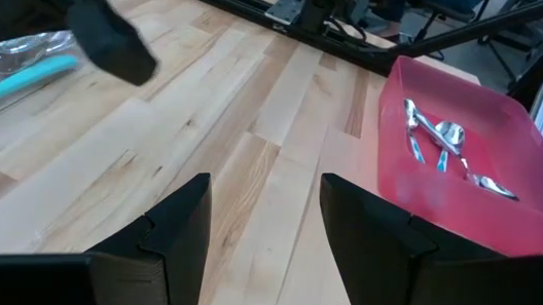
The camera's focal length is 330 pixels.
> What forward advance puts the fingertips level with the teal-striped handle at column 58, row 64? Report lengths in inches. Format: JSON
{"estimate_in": 10.4}
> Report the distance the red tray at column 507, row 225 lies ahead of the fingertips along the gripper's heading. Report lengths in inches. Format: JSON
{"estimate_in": 6.5}
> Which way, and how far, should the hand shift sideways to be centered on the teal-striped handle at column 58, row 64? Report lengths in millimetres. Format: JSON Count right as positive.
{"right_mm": -204}
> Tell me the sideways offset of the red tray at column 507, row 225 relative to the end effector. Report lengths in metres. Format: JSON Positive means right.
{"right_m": 0.244}
